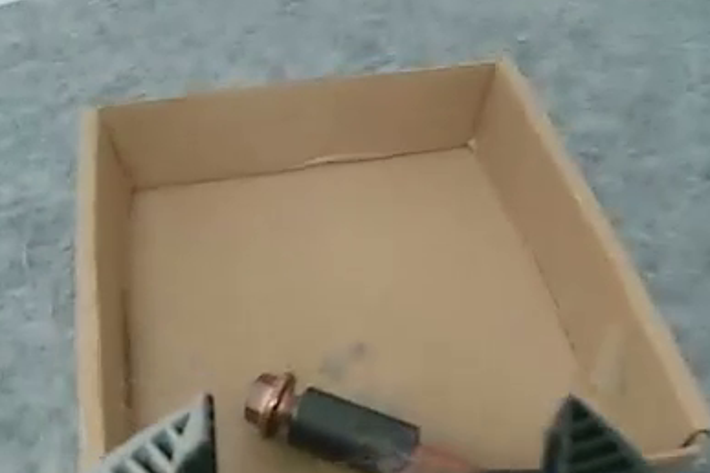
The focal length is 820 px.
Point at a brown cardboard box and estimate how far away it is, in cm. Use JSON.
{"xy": [391, 239], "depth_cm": 30.1}
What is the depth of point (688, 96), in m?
0.345
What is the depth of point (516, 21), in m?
0.389
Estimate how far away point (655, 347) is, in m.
0.227
